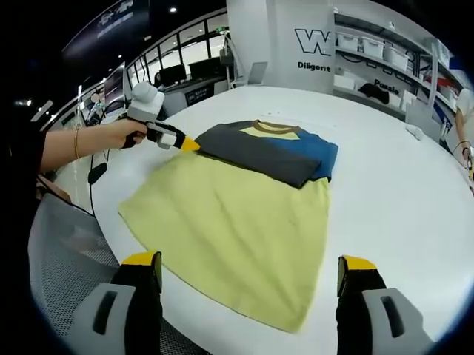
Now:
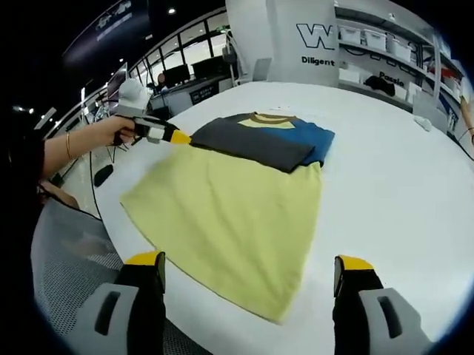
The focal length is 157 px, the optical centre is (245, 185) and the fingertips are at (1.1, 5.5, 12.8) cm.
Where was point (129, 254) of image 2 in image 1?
[126, 254]
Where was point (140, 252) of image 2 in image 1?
[136, 252]
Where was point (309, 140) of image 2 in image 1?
[315, 153]
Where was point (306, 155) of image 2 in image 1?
[314, 170]
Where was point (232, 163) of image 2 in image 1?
[239, 175]
